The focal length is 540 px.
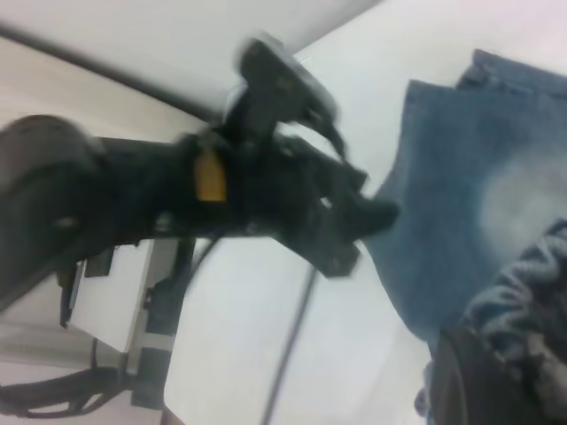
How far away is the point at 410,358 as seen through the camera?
0.520 m

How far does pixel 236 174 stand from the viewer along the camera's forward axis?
0.323m

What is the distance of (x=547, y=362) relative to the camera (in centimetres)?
10.6

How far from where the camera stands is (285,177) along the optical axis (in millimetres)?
331

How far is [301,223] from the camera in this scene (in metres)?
0.338

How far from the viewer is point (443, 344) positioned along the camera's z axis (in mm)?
113

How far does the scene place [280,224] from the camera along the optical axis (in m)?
0.338

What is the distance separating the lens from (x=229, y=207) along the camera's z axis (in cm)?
32.2

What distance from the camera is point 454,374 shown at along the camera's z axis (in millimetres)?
99
